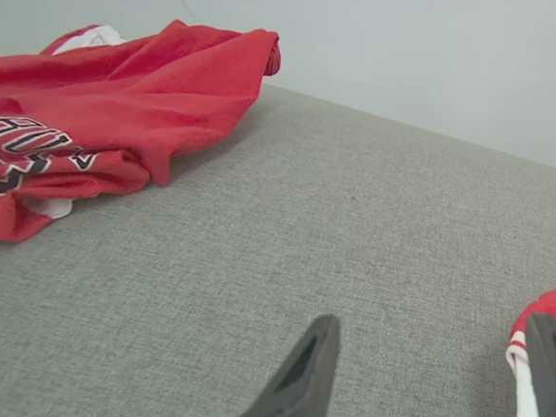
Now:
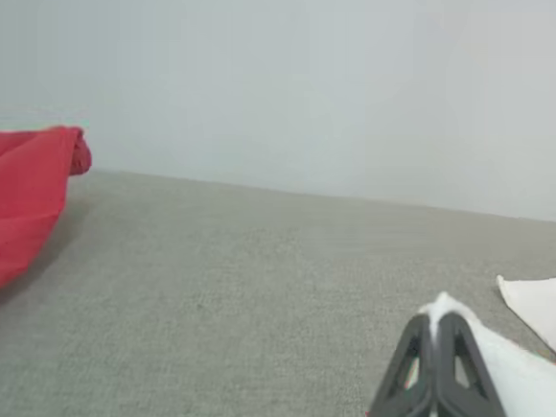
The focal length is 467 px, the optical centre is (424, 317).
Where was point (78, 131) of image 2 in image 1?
[275, 37]
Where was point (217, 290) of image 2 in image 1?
[368, 190]
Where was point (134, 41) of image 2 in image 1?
out of view
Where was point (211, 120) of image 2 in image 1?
[371, 58]
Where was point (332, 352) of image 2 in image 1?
[460, 258]
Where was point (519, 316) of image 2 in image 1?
out of view
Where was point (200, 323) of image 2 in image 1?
[353, 211]
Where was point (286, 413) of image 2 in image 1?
[416, 294]
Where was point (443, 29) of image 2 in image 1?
out of view
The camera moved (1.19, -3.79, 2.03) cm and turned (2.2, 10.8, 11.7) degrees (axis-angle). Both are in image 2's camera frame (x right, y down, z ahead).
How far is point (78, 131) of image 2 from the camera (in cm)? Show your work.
Match in image 1: (275, 37)
Lens distortion: too large to triangulate
Estimated depth ~ 25.8 cm
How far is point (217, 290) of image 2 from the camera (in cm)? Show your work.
Match in image 1: (368, 190)
Lens distortion: small
Without the rotation = (368, 190) rotated by (-2.2, -10.8, -11.7) degrees = (253, 227)
Shift in y = 227 - 290 = -63 px
Pixels from centre = 227 - 317 = -90 px
Depth = (focal length * move down - pixels from centre * move ahead) / shift = (467 * (-3.79) - (-90) * 2.03) / (-63) = (-1769.93 - (-182.7)) / (-63) = -1587.23 / (-63) = 25.2 cm
